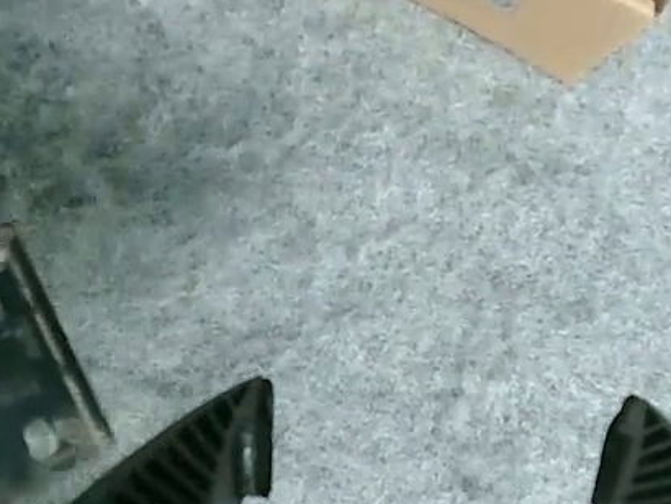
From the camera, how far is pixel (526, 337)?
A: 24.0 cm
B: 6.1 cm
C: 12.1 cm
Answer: A
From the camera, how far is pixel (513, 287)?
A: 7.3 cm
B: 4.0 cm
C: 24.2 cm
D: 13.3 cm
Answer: C
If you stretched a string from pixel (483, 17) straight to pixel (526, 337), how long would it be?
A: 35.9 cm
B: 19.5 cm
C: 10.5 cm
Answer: C
